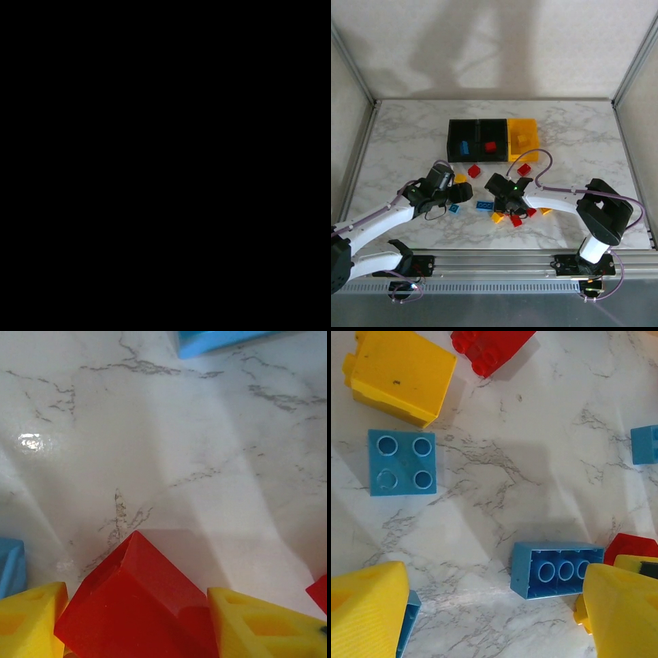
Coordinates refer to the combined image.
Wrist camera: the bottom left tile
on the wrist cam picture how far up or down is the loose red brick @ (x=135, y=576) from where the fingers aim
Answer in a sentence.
Nudge it 0.022 metres up.
